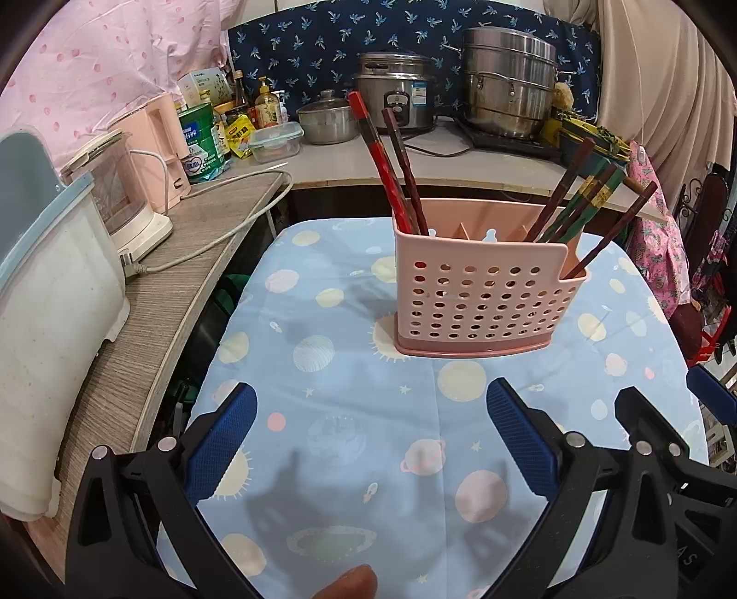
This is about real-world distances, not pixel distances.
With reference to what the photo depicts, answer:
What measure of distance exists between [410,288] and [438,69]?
3.312 ft

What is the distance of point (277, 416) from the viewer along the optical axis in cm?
25.0

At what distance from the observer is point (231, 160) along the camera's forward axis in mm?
716

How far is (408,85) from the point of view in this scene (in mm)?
608

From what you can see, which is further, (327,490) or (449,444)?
(449,444)

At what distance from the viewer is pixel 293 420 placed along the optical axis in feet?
0.811

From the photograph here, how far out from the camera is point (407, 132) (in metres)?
0.724

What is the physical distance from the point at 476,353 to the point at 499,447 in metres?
0.103

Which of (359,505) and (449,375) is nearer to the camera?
(359,505)

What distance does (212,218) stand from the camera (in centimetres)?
40.6

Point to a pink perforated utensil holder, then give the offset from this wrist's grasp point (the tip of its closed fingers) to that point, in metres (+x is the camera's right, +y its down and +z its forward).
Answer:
(484, 300), offset (0.097, -0.033, 0.094)

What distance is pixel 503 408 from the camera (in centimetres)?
9.5

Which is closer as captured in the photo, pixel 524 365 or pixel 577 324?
pixel 524 365

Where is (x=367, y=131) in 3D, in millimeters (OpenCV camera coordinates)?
(-2, -119, 176)

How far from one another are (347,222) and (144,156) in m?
0.425

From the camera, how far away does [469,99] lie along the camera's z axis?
61.3 centimetres

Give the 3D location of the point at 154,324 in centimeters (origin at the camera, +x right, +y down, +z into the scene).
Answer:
(-24.8, 3.0, 25.7)

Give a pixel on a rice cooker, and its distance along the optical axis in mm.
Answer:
[401, 92], 621 mm

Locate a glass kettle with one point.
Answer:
[125, 194]

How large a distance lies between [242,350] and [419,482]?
0.781 feet

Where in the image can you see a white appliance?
[51,323]

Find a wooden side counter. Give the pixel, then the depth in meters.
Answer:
(194, 277), 0.307 meters

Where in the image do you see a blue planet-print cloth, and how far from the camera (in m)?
[350,415], 0.249 m
